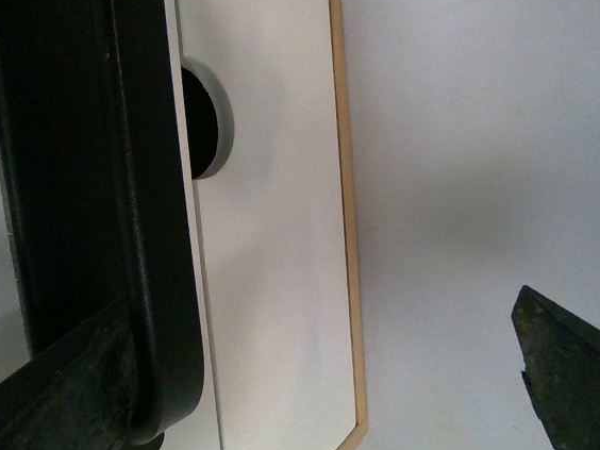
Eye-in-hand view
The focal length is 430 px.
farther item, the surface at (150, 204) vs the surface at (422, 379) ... The surface at (422, 379).
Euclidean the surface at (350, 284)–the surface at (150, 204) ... 155 mm.
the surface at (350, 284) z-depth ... 224 mm.
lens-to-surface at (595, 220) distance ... 174 mm.
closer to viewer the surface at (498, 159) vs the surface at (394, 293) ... The surface at (498, 159).
